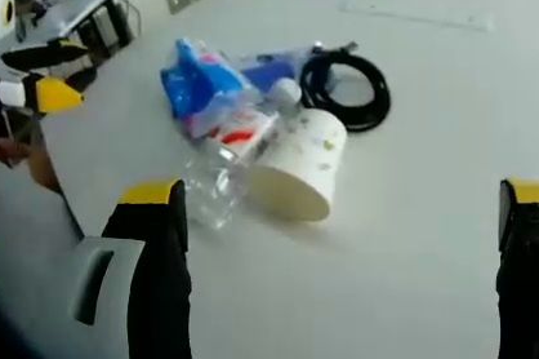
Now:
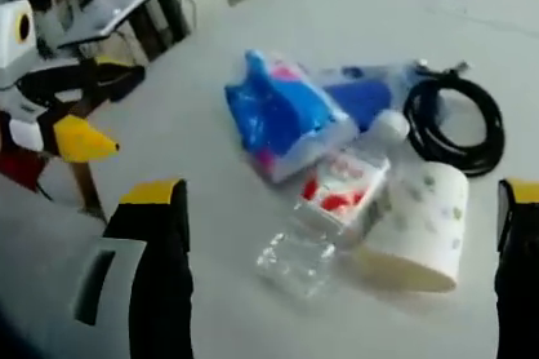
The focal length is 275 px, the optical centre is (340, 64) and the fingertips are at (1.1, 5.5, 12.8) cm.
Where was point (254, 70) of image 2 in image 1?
[183, 56]
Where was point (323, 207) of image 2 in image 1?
[222, 142]
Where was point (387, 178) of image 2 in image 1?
[276, 126]
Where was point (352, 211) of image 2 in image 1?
[245, 145]
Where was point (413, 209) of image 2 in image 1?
[287, 138]
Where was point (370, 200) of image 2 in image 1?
[260, 139]
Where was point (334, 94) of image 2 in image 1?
[248, 74]
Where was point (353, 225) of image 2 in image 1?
[246, 156]
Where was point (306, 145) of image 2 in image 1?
[218, 106]
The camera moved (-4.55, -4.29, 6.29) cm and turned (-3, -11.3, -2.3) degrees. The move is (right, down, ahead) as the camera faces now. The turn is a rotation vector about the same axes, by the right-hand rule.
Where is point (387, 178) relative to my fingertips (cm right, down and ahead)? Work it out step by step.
Match in image 1: (276, 126)
Lens distortion: too large to triangulate
Estimated depth: about 18.5 cm
Right of the camera: about 3.4 cm
Down from the camera: about 8.3 cm
From the fingertips = (right, down, depth) - fingertips = (3.4, 8.3, 18.5) - (1.1, 5.5, 12.8) = (2.3, 2.8, 5.7) cm
Between the fingers? no
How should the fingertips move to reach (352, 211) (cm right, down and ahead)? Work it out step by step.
Match in image 1: (245, 145)
Lens distortion: too large to triangulate
Estimated depth: about 16.0 cm
Right of the camera: about 0.8 cm
Down from the camera: about 9.5 cm
From the fingertips = (right, down, depth) - fingertips = (0.8, 9.5, 16.0) - (1.1, 5.5, 12.8) = (-0.3, 4.0, 3.2) cm
Between the fingers? no
